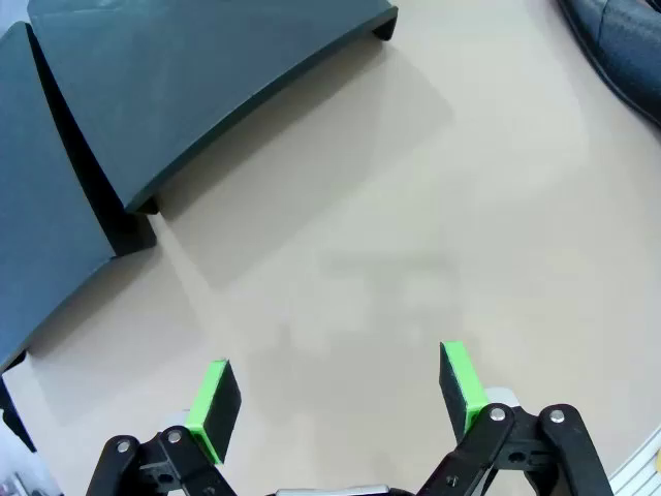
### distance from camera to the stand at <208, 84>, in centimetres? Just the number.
20.1

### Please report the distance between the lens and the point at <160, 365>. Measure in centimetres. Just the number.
26.2

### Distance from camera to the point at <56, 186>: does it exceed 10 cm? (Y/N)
Y.

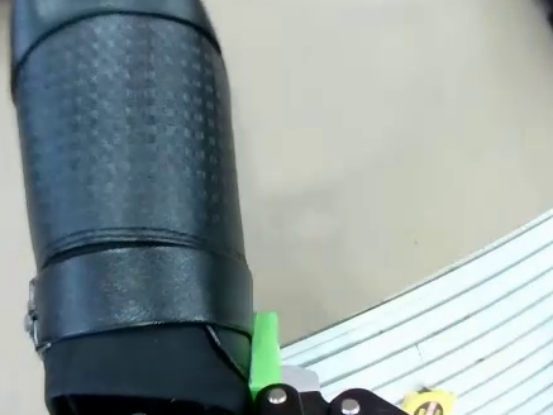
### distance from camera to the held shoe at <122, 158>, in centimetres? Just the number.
11.3

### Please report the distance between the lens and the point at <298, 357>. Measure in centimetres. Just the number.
48.8

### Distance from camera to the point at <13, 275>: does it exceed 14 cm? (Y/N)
Y.

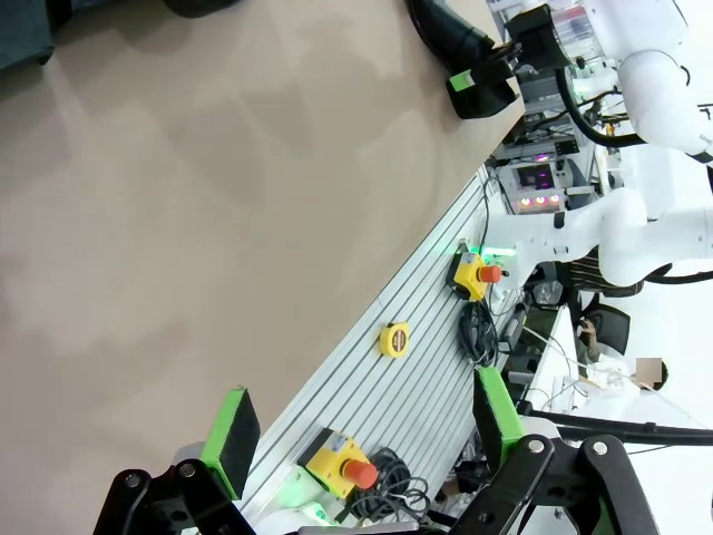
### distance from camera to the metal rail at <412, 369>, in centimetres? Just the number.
76.7

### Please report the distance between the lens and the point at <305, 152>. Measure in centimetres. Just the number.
39.7

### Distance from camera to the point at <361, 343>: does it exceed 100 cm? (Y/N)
N.

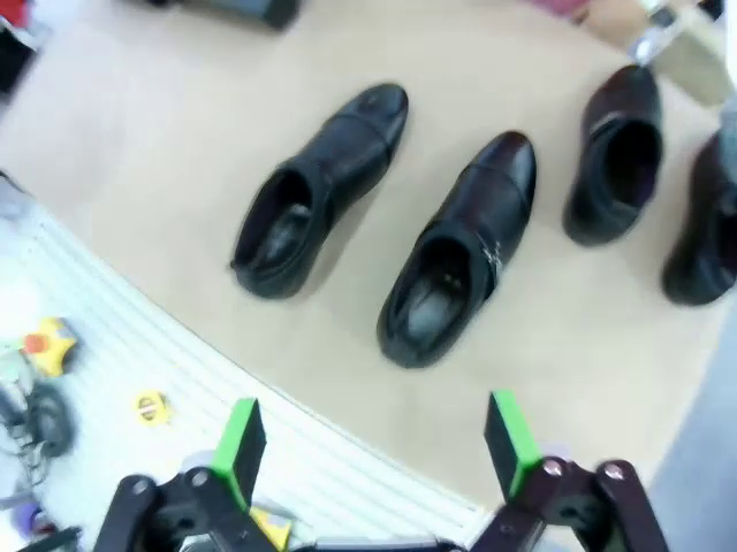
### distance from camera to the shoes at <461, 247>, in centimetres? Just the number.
33.9

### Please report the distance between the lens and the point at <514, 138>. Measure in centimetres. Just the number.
39.7

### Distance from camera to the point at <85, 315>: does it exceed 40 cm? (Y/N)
Y.

